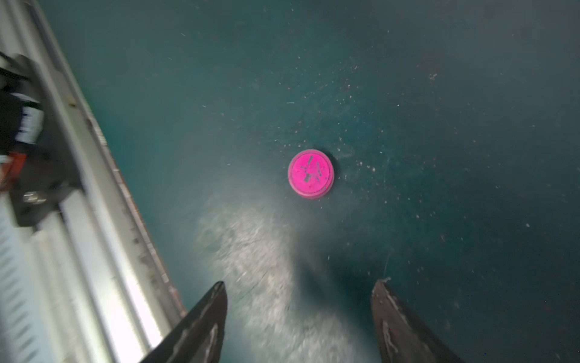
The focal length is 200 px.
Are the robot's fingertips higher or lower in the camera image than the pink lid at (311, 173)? lower
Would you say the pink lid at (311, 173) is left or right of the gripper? right
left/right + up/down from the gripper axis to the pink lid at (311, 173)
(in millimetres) 10 millimetres right, 24 millimetres up
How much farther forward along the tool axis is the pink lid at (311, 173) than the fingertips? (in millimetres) 72 millimetres
